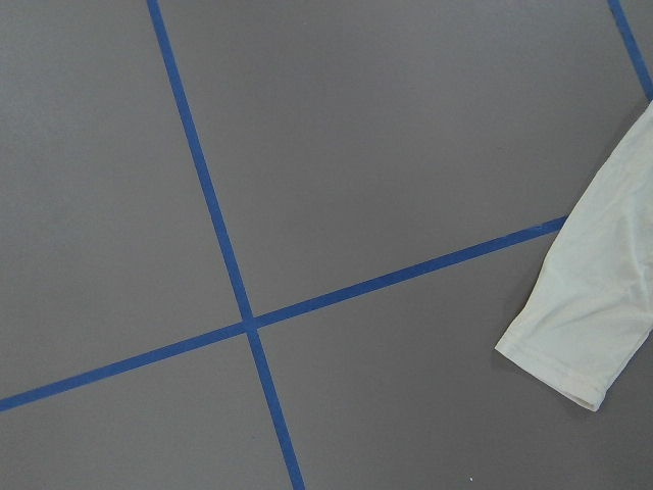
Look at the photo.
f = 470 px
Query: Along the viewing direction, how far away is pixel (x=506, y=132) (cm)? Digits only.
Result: 41.9
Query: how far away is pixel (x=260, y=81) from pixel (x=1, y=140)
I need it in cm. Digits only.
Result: 24.7
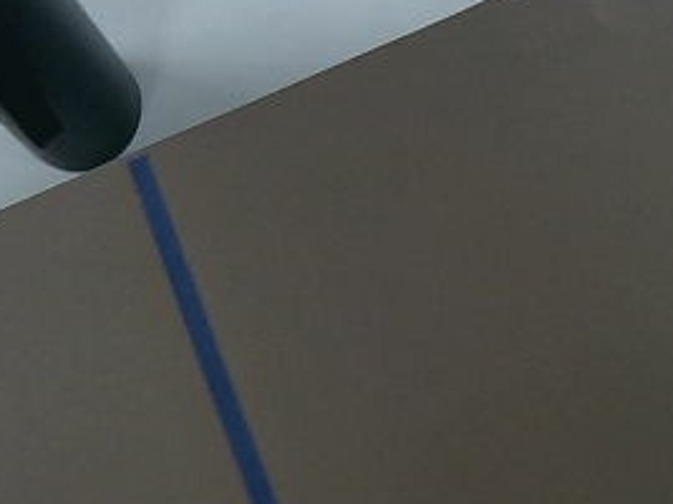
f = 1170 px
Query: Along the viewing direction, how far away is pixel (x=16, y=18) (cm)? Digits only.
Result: 54.1
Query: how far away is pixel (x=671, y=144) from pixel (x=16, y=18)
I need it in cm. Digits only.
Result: 29.3
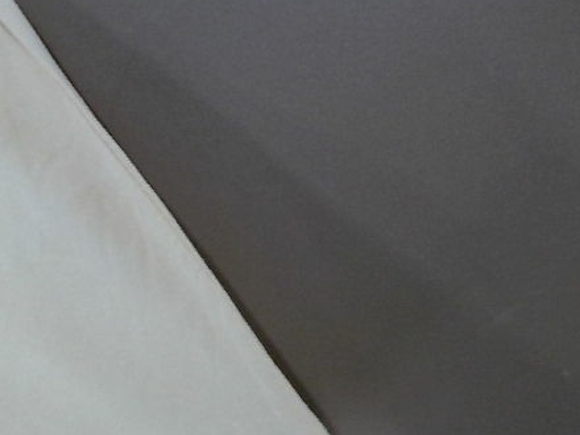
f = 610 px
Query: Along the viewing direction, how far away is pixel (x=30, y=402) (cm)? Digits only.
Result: 24.1
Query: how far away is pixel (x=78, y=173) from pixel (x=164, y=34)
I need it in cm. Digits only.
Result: 6.2
